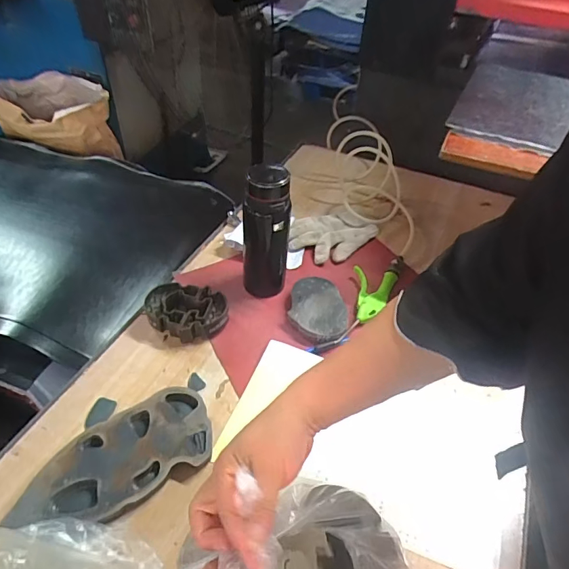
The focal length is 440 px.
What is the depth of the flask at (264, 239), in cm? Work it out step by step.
Endpoints: (266, 164), (266, 298)
True span ~ 21.2 cm
Span in the image = 298 - 164 = 134 px
Distance = focal length * true span / span in the image = 440 * 21.2 / 134 = 69.6 cm
